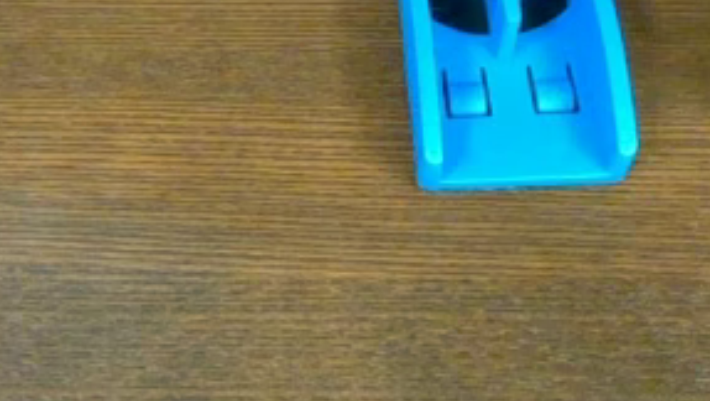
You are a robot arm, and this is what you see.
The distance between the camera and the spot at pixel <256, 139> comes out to 0.214 m.
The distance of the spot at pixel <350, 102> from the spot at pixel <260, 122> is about 0.025 m.
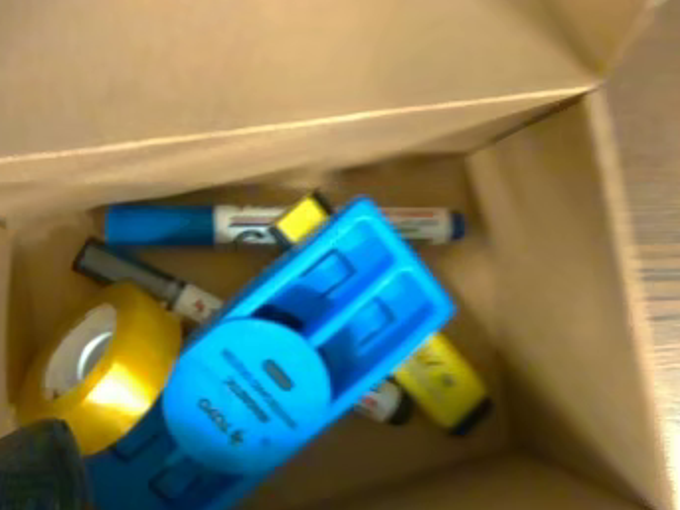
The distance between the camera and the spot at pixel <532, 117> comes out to 0.207 m.
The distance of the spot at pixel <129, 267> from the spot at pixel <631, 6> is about 0.186 m.
